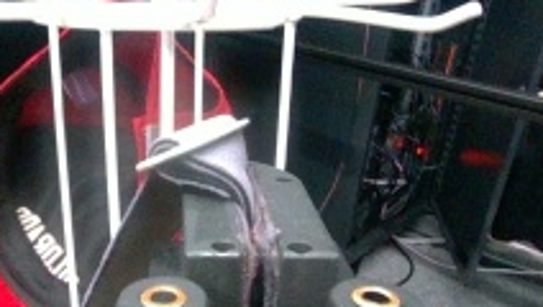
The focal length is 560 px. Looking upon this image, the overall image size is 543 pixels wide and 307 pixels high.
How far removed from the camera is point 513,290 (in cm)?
194.1

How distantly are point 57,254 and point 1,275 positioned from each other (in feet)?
0.138

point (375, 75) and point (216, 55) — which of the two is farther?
point (216, 55)

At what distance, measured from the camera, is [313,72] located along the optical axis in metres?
1.731

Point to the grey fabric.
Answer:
[203,170]

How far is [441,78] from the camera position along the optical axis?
3.667ft

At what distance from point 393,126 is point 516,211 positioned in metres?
0.578

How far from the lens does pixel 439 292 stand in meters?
1.865

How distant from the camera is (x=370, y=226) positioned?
195.8 cm

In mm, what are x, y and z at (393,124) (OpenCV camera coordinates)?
(393, -95, 1953)

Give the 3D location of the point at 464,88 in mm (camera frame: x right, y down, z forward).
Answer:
(344, -117, 1090)

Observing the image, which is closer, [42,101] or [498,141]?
[42,101]

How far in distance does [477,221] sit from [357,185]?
34.8 centimetres

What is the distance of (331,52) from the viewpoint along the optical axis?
1.262 m

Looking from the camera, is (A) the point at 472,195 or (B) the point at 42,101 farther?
(A) the point at 472,195

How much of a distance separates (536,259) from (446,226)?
0.346 metres

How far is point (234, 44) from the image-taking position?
167.3cm

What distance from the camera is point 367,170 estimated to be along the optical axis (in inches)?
70.53
